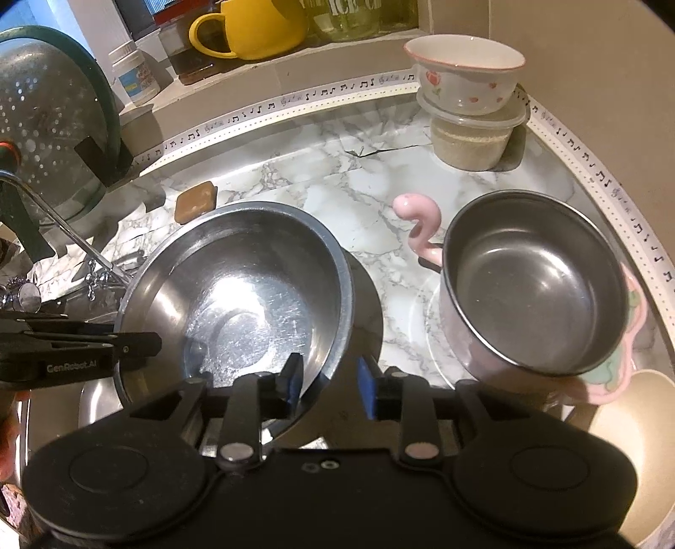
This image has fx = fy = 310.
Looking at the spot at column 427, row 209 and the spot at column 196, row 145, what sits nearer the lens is the spot at column 427, row 209.
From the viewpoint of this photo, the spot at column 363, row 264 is 10.2 inches away.
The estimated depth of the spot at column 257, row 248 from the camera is 9.1 inches.
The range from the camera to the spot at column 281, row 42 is 10.1 inches.
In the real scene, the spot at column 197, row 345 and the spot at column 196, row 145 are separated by 9.6 inches, point to point.
